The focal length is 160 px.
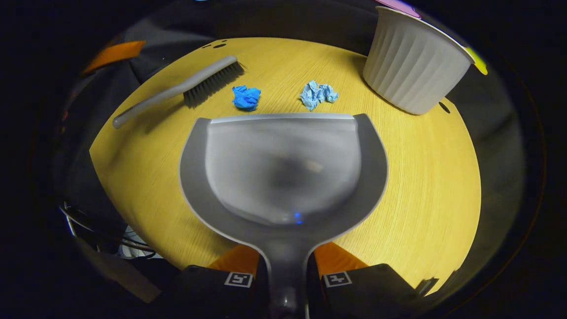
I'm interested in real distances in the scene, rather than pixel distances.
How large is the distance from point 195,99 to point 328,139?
0.264 metres

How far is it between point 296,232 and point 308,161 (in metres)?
0.085

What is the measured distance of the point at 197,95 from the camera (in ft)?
0.837

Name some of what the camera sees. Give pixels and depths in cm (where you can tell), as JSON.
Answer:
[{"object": "dustpan", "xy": [284, 166], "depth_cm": 17.0}, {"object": "bin", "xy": [412, 62]}, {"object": "broom", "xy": [180, 90], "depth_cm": 19.3}, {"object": "tabletop", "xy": [427, 192]}]

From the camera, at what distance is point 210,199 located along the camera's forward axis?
14.1 centimetres

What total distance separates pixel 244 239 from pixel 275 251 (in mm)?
27

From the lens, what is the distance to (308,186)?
0.162m

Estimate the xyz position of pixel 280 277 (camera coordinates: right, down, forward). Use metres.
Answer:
(-0.002, 0.089, 0.078)

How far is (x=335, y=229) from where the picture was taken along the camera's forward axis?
0.380 feet

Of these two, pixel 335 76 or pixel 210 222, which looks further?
pixel 335 76

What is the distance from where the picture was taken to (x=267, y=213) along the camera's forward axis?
0.498 feet

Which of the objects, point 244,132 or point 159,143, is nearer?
point 244,132

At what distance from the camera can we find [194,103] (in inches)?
10.23

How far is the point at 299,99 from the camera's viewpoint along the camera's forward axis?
26.8cm

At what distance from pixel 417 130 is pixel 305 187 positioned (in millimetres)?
304

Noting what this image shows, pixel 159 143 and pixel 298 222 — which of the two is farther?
pixel 159 143

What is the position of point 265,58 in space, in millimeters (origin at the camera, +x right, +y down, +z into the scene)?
(-48, -310, 342)

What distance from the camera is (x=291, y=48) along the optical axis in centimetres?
37.7
